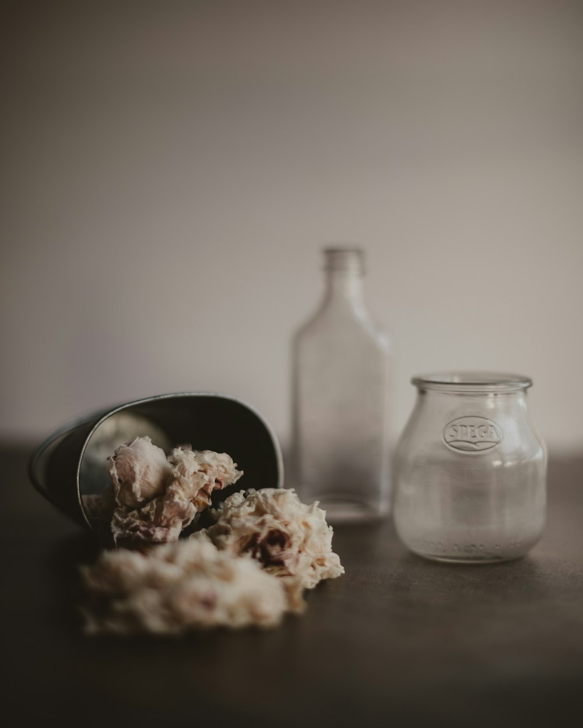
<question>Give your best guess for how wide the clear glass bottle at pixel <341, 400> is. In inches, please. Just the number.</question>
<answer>1.8</answer>
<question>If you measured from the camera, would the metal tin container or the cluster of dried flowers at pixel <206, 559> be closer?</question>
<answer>cluster of dried flowers</answer>
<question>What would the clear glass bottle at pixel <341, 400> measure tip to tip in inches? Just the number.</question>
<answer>5.4</answer>
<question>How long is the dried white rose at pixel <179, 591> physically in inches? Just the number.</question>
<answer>2.7</answer>
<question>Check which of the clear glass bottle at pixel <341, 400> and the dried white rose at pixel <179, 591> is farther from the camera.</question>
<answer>clear glass bottle</answer>
